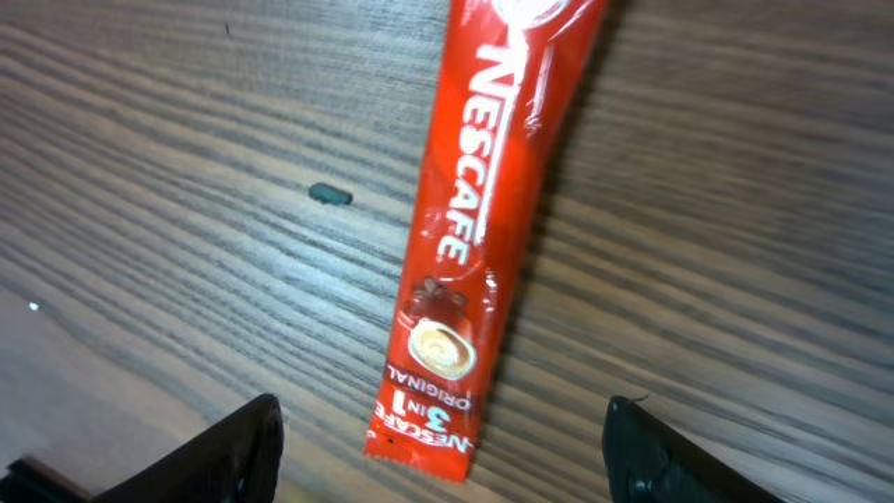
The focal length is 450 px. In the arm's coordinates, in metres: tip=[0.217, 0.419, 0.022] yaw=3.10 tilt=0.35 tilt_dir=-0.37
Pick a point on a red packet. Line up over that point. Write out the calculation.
Red packet: pixel (520, 41)
Spot straight below the gripper: (470, 363)
Error right in the picture ≈ 0.009 m
Error up in the picture ≈ 0.073 m
Picture right, in the arm's axes = (cos(yaw), sin(yaw)) = (cos(3.10), sin(3.10)) = (-0.999, 0.042)
Picture up, in the arm's axes = (-sin(yaw), cos(yaw)) = (-0.042, -0.999)
Move = error right × picture right + error up × picture up = 0.009 × (-0.999, 0.042) + 0.073 × (-0.042, -0.999) = (-0.012, -0.073) m
Goal = tip + move = (0.217, 0.419) + (-0.012, -0.073) = (0.205, 0.346) m
Length of the move = √((-0.012)² + (-0.073)²) = 0.074 m
Already lined up (within 0.02 m)? 0.074 ≥ 0.02, so no
